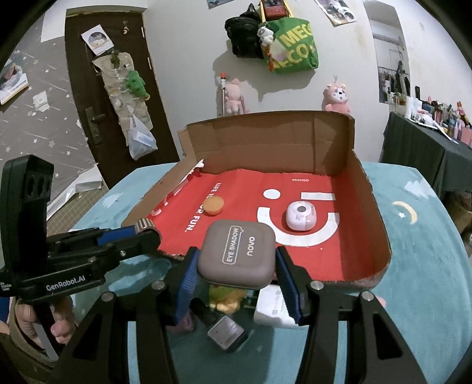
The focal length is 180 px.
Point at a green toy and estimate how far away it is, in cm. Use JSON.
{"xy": [133, 81], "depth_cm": 90.8}
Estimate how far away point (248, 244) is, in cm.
10.9
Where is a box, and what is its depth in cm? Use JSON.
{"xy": [307, 141], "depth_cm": 32.4}
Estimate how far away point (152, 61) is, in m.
1.07
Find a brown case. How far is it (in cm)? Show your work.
Position in the image: (236, 256)
Opposite edges: (200, 250), (274, 257)
Span in pixels = √((274 - 200)² + (257 - 250)²) = 74 px
Real span ≈ 4.5 cm
Distance from the camera = focal length × real span / span in pixels = 180 × 4.5 / 74 = 10.9 cm
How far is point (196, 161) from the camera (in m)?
0.43
